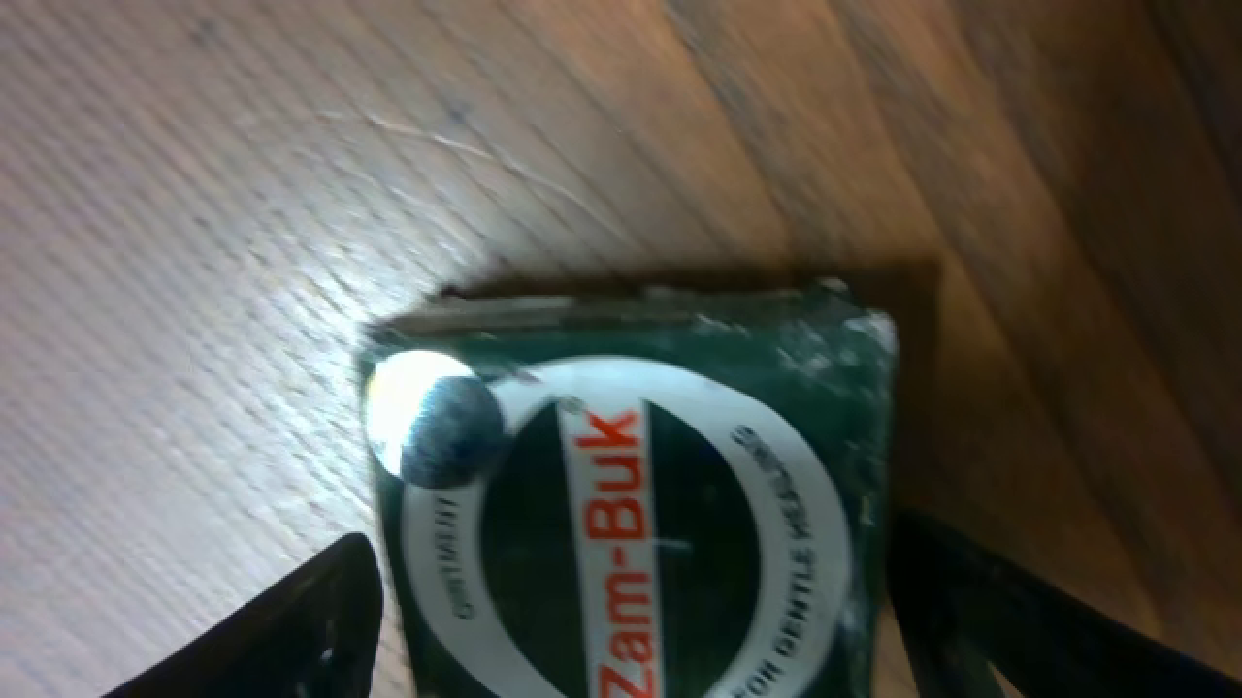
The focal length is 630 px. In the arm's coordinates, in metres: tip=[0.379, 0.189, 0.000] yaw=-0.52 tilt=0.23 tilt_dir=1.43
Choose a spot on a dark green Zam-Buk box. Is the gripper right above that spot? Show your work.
Dark green Zam-Buk box: at (627, 444)
Where the gripper would land: (613, 576)
Error right in the image ≈ 0.002 m
Error up in the image ≈ 0.027 m
Image right, in the arm's axes = (cos(yaw), sin(yaw)) = (cos(-0.52), sin(-0.52)) = (0.868, -0.497)
Image up, in the arm's axes = (-sin(yaw), cos(yaw)) = (0.497, 0.868)
Move = error right * image right + error up * image up = 0.002 * (0.868, -0.497) + 0.027 * (0.497, 0.868) = (0.015, 0.022) m
Goal = tip + move = (0.379, 0.189) + (0.015, 0.022) = (0.394, 0.211) m
Distance to move = sqrt(0.015^2 + 0.022^2) = 0.027 m
Lined up (within 0.02 m)? 0.027 >= 0.02, so no
